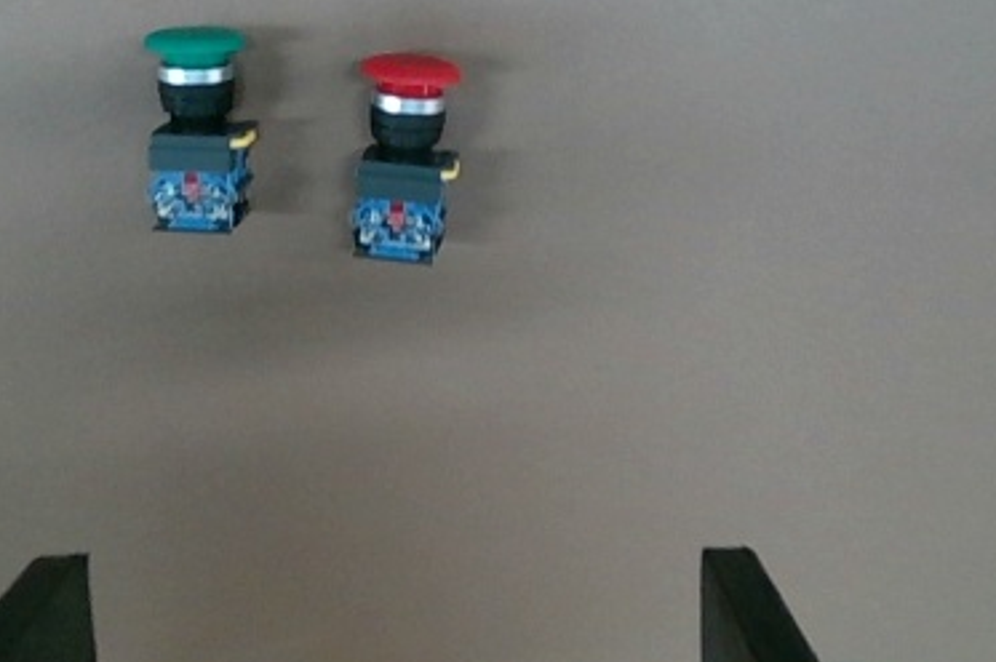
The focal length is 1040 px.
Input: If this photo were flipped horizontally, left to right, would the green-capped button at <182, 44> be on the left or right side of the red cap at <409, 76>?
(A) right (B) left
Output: A
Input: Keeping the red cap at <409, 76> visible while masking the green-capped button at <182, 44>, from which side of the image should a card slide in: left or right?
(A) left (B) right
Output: A
